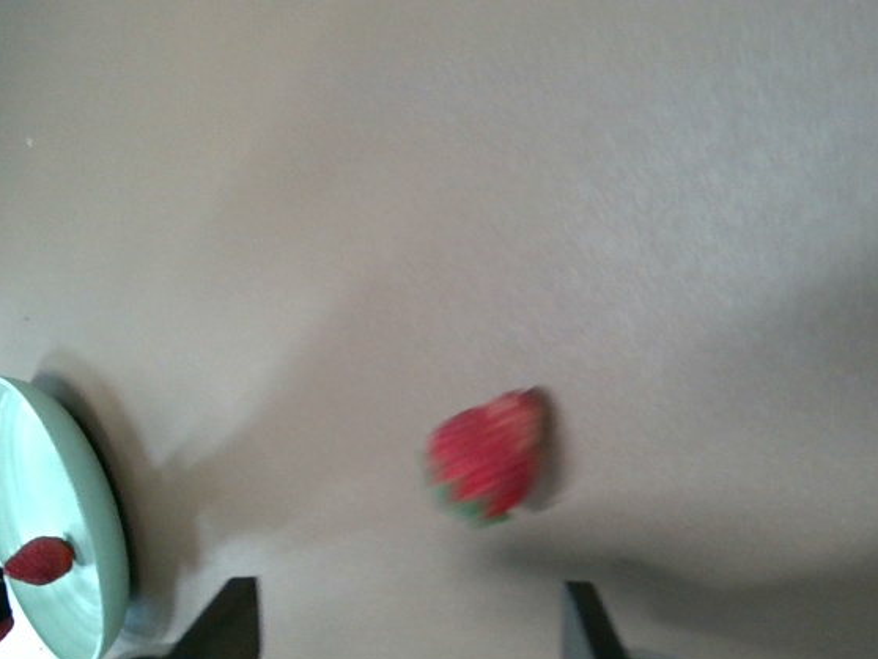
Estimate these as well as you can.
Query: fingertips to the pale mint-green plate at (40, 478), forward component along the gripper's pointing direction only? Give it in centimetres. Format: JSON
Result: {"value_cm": 26.5}
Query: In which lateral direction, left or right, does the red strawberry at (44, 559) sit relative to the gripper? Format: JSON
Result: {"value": "left"}
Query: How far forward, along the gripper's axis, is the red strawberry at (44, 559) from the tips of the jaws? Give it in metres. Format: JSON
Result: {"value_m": 0.232}
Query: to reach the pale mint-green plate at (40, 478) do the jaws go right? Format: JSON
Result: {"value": false}
